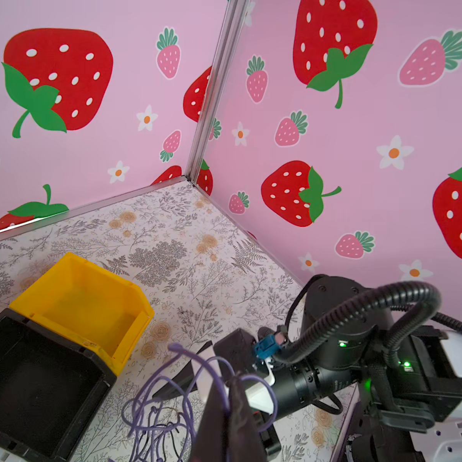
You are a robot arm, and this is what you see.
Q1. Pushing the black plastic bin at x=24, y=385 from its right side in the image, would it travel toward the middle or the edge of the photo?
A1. the edge

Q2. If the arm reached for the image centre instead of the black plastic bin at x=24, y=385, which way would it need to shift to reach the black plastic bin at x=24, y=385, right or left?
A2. left

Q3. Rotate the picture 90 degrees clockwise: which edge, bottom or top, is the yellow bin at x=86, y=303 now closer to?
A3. top

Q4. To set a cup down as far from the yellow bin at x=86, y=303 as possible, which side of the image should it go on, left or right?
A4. right

